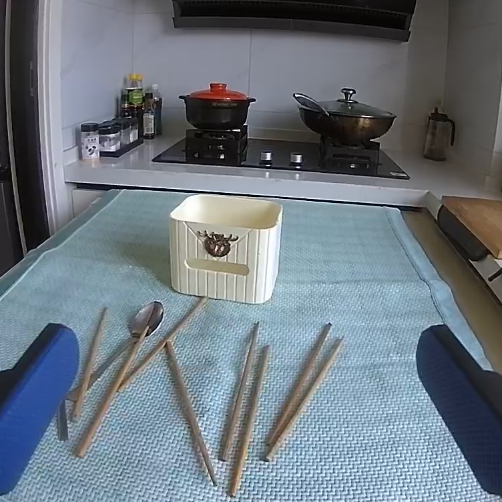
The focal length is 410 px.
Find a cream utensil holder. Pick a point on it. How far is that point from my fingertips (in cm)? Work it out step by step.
Where the fingertips would meet: pixel (249, 317), depth: about 12.9 cm
Cream utensil holder: pixel (224, 241), depth: about 58.3 cm
Ahead = object depth - fingertip depth = 58.3 - 12.9 = 45.4 cm
Right of the fingertips: about -3.2 cm
Down from the fingertips: about 1.6 cm
Total distance = sqrt(ahead^2 + right^2 + down^2) = sqrt(45.4^2 + (-3.2)^2 + 1.6^2) = 45.5 cm
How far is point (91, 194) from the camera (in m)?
1.145
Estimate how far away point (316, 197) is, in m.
1.054
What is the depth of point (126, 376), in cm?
44.3
